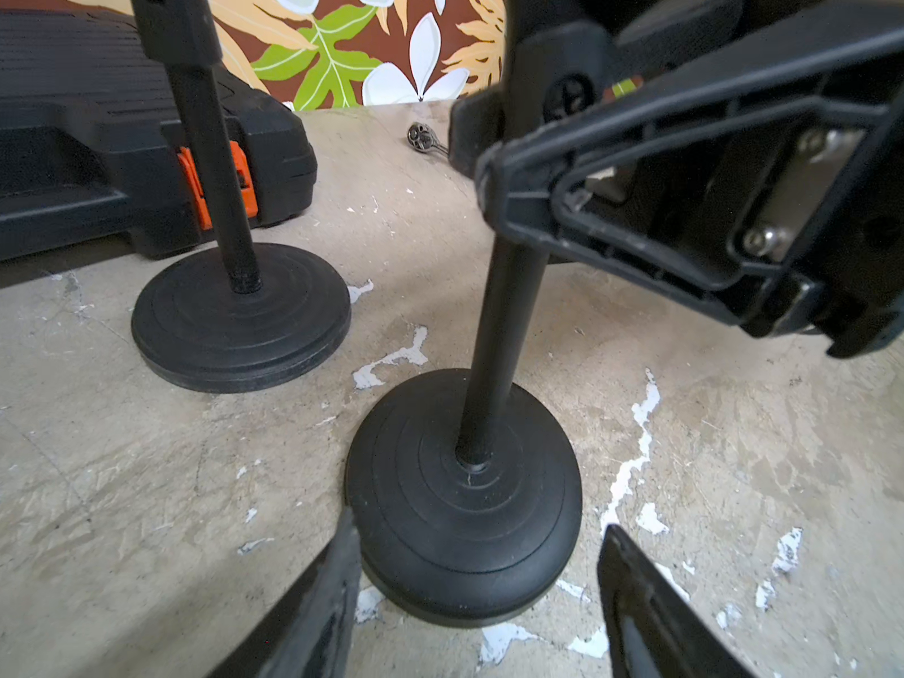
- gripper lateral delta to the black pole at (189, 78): 12 cm to the left
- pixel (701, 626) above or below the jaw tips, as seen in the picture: below
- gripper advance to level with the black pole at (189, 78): 11 cm
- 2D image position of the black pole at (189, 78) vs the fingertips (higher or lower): higher
